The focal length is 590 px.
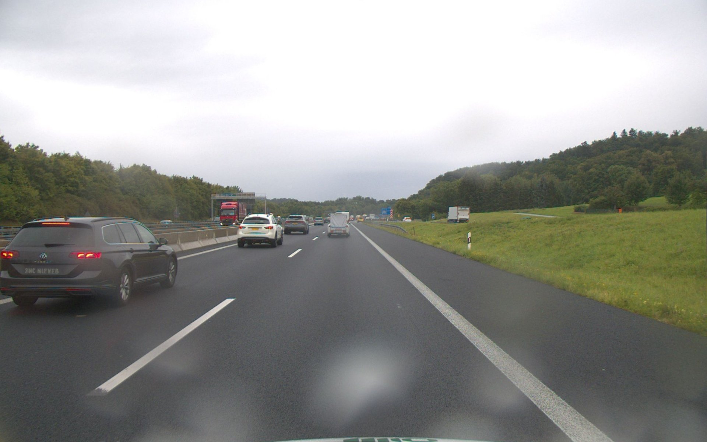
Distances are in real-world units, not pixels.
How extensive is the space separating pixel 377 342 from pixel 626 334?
347 cm

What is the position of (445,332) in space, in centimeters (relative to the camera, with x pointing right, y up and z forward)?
(116, -149, 808)

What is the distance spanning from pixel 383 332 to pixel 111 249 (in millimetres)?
4640

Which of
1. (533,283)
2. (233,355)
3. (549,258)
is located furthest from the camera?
(549,258)

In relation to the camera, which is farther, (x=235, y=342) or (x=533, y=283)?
(x=533, y=283)

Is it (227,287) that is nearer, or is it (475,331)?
(475,331)

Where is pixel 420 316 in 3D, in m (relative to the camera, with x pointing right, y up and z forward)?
(0.96, -1.49, 9.42)

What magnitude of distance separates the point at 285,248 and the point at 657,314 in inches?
835

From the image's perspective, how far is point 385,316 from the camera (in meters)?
9.41

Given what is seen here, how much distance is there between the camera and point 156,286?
472 inches

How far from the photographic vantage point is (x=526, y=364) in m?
6.39

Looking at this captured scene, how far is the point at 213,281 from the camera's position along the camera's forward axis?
14.4 m

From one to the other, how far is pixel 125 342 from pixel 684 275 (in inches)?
534

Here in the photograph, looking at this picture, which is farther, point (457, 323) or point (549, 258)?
point (549, 258)

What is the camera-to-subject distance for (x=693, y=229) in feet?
67.7

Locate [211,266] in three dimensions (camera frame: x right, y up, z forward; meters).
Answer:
(-4.62, -1.46, 18.56)

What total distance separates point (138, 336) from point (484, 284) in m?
8.66

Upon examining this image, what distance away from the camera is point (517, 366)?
20.6 feet

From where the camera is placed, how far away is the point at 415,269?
18.1 m

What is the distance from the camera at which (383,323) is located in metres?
8.80

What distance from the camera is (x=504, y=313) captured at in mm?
9795

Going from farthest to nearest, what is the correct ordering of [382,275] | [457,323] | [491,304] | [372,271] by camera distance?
[372,271], [382,275], [491,304], [457,323]

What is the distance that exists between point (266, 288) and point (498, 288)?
5151 millimetres
